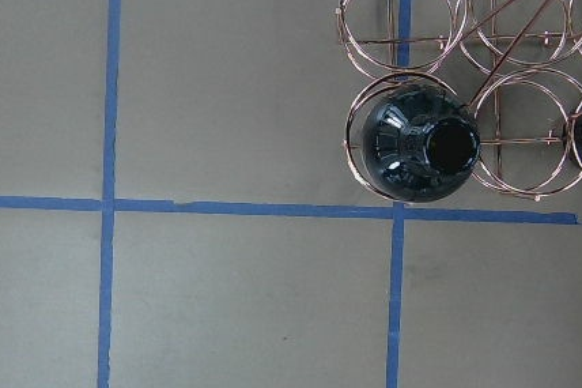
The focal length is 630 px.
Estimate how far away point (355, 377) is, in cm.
53.7
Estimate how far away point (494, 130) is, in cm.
53.2
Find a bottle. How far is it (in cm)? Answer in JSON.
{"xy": [422, 143], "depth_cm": 28.4}
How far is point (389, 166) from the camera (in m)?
0.360
